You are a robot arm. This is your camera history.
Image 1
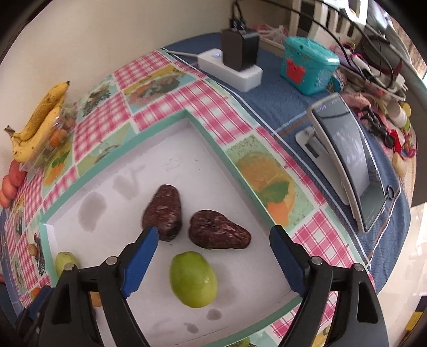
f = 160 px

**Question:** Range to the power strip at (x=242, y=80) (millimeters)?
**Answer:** 202 mm.

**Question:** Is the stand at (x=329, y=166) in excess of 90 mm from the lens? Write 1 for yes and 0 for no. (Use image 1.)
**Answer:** 1

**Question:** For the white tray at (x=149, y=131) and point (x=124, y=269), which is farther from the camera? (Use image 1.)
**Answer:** The white tray at (x=149, y=131).

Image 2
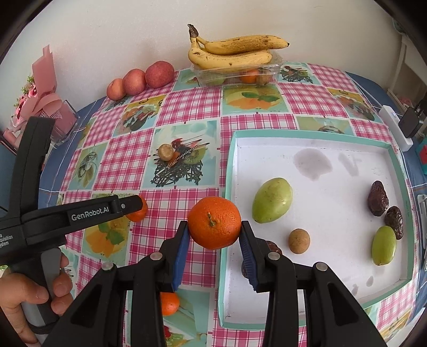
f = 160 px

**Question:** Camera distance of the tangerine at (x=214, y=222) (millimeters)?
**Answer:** 103 mm.

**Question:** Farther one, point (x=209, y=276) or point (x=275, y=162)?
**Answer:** Point (x=275, y=162).

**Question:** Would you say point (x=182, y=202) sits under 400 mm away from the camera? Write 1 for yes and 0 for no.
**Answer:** 1

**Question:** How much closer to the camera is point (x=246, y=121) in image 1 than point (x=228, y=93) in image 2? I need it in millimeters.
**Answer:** 90 mm.

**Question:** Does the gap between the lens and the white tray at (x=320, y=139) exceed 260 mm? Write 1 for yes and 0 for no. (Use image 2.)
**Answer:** 0

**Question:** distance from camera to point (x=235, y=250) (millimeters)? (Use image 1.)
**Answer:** 146 mm.

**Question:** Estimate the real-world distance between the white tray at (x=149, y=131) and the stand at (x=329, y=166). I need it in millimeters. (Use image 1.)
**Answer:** 220 mm.

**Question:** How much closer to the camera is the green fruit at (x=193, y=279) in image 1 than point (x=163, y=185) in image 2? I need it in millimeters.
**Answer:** 121 mm.

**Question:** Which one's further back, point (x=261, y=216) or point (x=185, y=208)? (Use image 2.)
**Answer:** Point (x=185, y=208).

